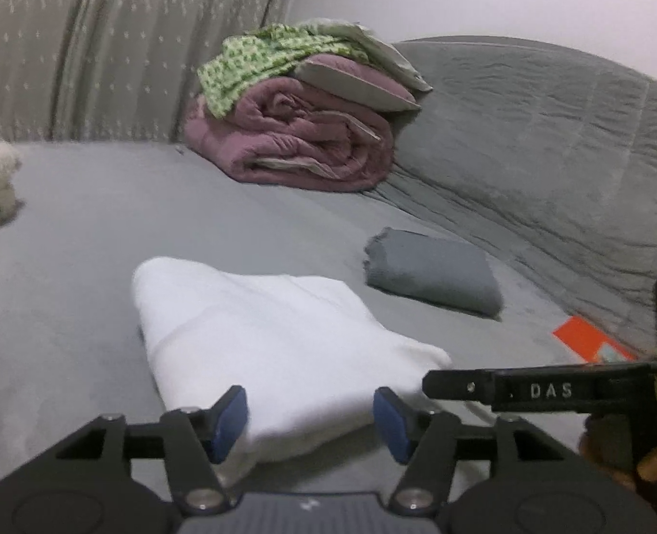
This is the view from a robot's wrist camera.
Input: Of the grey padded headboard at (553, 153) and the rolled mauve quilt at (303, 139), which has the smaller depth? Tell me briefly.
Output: The grey padded headboard, it seems.
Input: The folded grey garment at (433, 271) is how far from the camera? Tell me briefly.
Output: About 457 millimetres.
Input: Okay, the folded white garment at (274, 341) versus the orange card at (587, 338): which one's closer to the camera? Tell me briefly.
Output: That's the folded white garment.
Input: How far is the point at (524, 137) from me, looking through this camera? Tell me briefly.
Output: Somewhere near 762 millimetres.
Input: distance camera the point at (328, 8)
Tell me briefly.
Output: Maybe 1678 millimetres.
